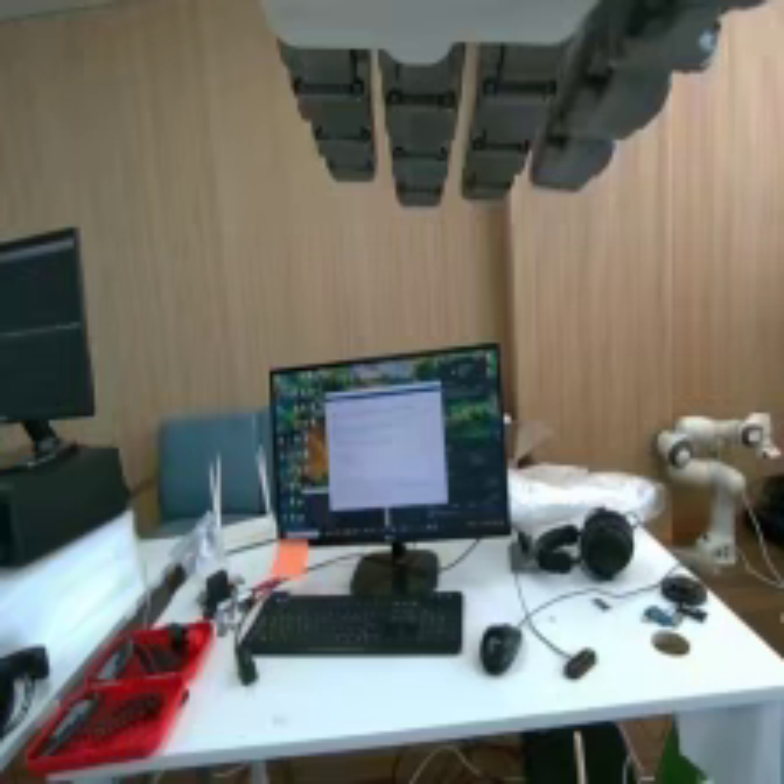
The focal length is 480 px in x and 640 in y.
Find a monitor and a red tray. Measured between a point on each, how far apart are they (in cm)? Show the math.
Monitor: at (390, 446), depth ≈ 109.9 cm
Red tray: at (120, 719), depth ≈ 81.1 cm
Difference in the image plane ≈ 56.1 cm
Depth difference = 109.9 − 81.1 = 28.8 cm
Straight-line distance = √(difference in the image plane² + depth difference²) = √(56.1² + 28.8²) = 63.1 cm
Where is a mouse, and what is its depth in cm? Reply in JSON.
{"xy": [502, 649], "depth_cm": 83.2}
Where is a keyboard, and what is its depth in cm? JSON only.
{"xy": [358, 621], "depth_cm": 98.2}
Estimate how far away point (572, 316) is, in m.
2.500
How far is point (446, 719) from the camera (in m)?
0.754
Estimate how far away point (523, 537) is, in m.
1.156
